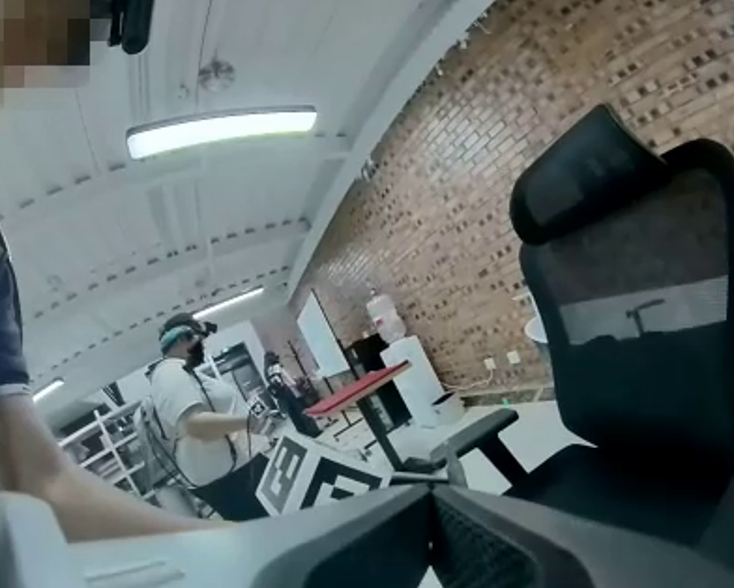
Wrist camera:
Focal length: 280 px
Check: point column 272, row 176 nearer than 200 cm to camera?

No

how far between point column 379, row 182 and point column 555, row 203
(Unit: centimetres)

About 209 cm

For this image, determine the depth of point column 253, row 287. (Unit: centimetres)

About 443 cm

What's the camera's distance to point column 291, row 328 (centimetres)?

About 485 cm

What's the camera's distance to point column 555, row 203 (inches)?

About 18 in

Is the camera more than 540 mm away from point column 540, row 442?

Yes

